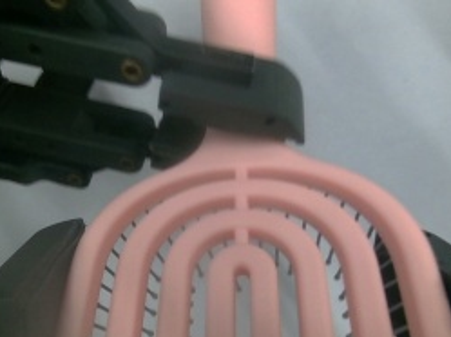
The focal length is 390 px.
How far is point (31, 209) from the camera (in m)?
0.226
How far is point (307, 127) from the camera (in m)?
0.196
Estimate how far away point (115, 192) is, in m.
0.215
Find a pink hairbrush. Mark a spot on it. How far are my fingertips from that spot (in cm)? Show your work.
Where the fingertips would meet: pixel (224, 239), depth ≈ 11.2 cm
Pink hairbrush: pixel (223, 258), depth ≈ 7.0 cm
Ahead = object depth − fingertip depth = 7.0 − 11.2 = -4.2 cm
Right of the fingertips ≈ -0.3 cm
Down from the fingertips ≈ 0.1 cm
Straight-line distance = √(ahead² + right² + down²) = √((-4.2)² + (-0.3)² + 0.1²) = 4.2 cm
